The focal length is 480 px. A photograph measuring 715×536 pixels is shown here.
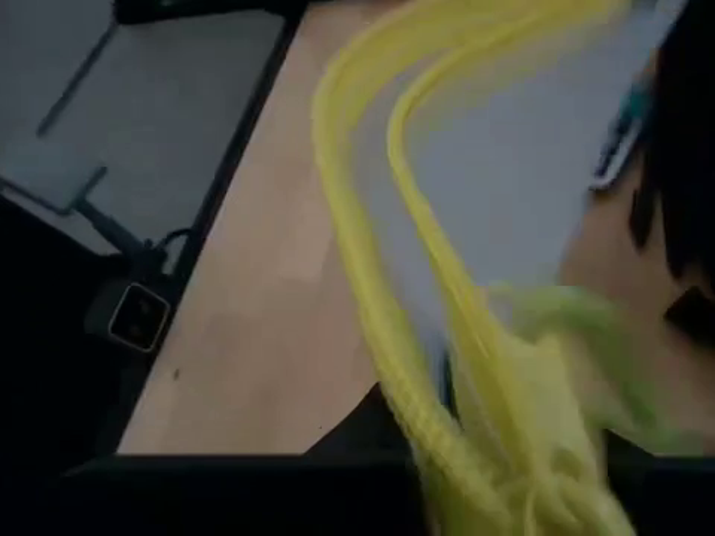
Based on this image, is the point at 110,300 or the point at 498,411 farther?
the point at 110,300

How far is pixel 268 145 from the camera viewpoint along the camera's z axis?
0.472 metres

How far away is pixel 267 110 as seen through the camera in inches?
19.63

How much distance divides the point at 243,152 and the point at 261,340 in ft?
0.668

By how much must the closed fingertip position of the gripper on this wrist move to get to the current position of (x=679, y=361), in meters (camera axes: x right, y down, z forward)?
(0.176, 0.037, 0.169)

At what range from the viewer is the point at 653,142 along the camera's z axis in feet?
1.134

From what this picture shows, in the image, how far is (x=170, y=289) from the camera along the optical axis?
0.410 metres

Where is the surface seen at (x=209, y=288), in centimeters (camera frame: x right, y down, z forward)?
(-12.0, 1.6, 40.5)

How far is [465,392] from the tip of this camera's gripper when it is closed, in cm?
2.6

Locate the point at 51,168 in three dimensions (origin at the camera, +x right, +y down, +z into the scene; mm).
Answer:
(-418, -136, 693)

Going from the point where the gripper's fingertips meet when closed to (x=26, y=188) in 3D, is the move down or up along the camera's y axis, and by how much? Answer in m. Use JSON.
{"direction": "up", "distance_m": 0.124}

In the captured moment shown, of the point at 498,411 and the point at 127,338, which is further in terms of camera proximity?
the point at 127,338

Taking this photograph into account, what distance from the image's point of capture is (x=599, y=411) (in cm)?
27.4

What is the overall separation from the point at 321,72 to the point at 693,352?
417 mm

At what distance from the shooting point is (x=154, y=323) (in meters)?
0.389

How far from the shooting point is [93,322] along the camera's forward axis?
362 mm

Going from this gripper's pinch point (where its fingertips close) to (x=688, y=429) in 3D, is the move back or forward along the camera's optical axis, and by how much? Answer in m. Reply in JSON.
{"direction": "forward", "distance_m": 0.150}

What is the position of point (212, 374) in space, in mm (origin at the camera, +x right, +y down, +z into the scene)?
(-106, 78, 363)

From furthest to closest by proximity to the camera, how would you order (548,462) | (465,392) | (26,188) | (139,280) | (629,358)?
(26,188) → (139,280) → (629,358) → (465,392) → (548,462)

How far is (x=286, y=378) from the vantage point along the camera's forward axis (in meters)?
0.345

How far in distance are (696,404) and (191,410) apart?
0.326 metres

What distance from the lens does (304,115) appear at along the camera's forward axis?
0.480 meters

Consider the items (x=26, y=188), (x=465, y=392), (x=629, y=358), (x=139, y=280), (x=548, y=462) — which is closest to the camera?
(x=548, y=462)

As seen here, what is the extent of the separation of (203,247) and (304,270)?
103mm

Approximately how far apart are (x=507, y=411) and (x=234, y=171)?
441 mm
